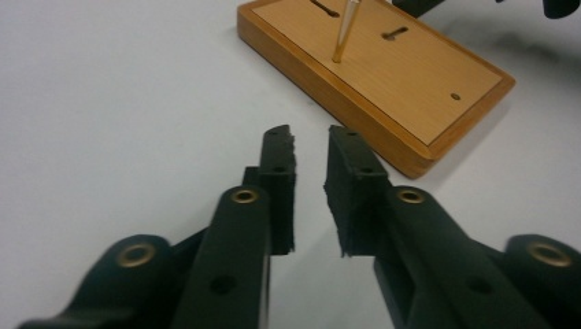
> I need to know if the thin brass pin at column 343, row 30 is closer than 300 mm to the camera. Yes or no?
yes
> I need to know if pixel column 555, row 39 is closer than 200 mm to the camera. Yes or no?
no
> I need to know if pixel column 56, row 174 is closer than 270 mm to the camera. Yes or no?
yes
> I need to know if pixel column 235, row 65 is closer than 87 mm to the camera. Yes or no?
no
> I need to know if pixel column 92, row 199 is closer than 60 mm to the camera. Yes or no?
no
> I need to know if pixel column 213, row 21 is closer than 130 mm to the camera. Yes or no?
no
